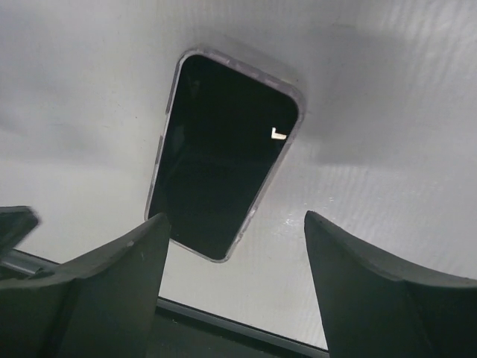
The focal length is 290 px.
The axial distance from the jaws to the phone located at [231, 123] is 49 mm.
In the left-right direction, the phone located at [231, 123] is displaced from the claw by 3 mm left.
